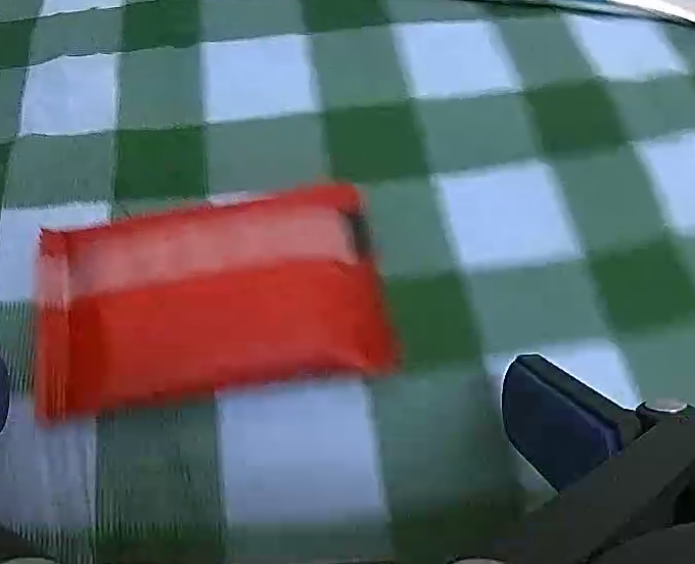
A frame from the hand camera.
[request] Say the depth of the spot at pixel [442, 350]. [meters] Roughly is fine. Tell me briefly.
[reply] 0.16 m.
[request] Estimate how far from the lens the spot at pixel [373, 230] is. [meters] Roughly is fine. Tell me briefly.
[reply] About 0.18 m from the camera.
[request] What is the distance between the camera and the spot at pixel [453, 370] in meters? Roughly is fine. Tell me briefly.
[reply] 0.16 m.
